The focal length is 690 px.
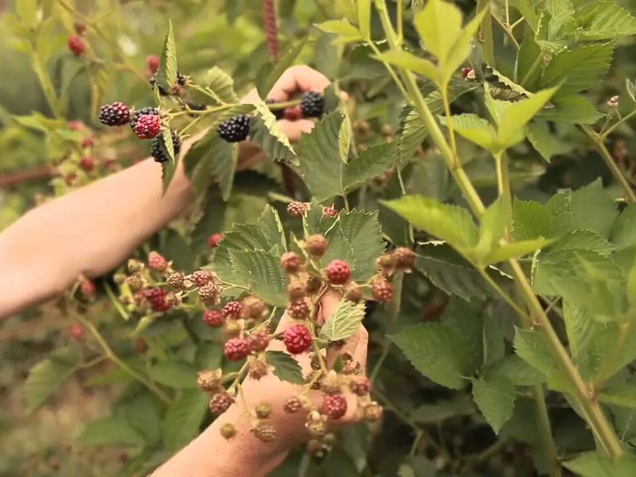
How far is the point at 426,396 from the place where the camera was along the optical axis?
2.63 feet

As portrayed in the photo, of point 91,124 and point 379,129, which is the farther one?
point 91,124

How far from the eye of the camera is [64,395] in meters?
2.09

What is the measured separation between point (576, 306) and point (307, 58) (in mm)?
611

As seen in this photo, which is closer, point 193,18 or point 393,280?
point 393,280

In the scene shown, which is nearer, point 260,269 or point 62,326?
point 260,269

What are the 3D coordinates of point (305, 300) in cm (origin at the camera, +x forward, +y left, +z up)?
(39, 1, -4)

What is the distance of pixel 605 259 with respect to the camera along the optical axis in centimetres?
38

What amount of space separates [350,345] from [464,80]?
21 centimetres

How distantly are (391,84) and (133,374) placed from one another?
44 cm

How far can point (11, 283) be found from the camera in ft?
2.75

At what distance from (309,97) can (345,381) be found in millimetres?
327

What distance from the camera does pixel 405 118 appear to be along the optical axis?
0.48 metres

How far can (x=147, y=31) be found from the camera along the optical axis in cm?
146

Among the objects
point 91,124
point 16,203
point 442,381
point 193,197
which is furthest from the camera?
point 16,203

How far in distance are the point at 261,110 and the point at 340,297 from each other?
19cm

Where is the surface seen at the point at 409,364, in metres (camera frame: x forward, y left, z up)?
(0.75, -0.10, -0.14)

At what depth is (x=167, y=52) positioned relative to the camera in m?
0.49

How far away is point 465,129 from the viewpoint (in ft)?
1.09

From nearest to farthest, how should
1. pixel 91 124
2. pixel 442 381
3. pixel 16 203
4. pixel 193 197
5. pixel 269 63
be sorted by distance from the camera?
pixel 442 381 → pixel 269 63 → pixel 193 197 → pixel 91 124 → pixel 16 203

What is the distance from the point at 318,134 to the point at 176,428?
351mm

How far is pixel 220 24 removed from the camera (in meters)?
1.07

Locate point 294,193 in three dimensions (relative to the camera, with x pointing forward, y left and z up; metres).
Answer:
(0.72, 0.02, 0.05)
